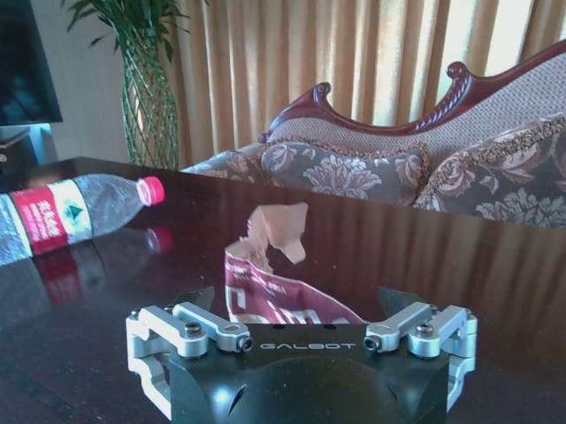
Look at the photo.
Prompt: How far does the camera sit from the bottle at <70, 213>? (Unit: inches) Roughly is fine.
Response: 13 inches

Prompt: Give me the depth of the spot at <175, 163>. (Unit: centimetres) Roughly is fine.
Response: 212 centimetres

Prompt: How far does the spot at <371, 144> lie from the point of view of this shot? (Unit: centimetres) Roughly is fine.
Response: 150 centimetres

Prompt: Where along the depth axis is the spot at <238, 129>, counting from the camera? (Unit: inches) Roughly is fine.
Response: 99 inches

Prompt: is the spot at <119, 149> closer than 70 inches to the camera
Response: no

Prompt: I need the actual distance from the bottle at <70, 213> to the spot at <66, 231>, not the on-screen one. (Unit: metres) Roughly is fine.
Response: 0.02 metres

